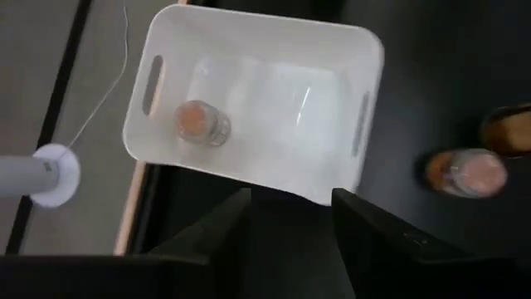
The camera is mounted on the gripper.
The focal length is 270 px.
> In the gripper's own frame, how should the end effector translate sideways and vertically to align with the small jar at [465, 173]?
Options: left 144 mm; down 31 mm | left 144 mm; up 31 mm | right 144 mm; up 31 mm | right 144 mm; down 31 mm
right 144 mm; down 31 mm
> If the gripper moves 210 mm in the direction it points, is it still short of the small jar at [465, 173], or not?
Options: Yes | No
No
